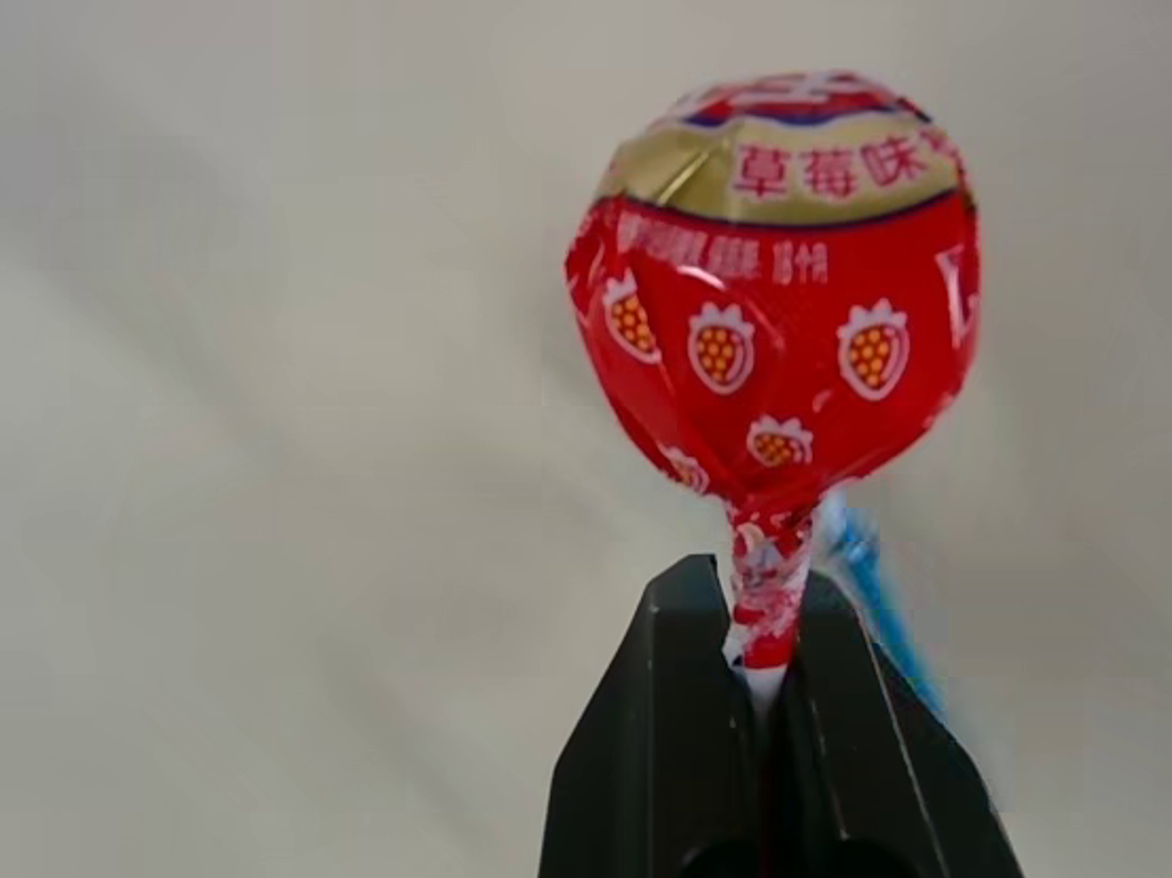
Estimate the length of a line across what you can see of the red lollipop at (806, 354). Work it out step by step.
Physical size ≈ 2.9 cm
Opposite edges: (631, 437), (978, 274)
Apparent size = √((978 - 631)² + (437 - 274)²) = 383 px
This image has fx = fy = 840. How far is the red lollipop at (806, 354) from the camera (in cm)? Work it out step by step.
Distance = focal length × physical size / apparent size = 840 × 2.9 / 383 = 6.4 cm
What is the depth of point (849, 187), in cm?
6.1
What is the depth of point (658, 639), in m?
0.072
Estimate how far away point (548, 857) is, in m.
0.058
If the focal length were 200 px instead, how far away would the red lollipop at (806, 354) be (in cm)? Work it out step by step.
Distance = focal length × physical size / apparent size = 200 × 2.9 / 383 = 1.5 cm
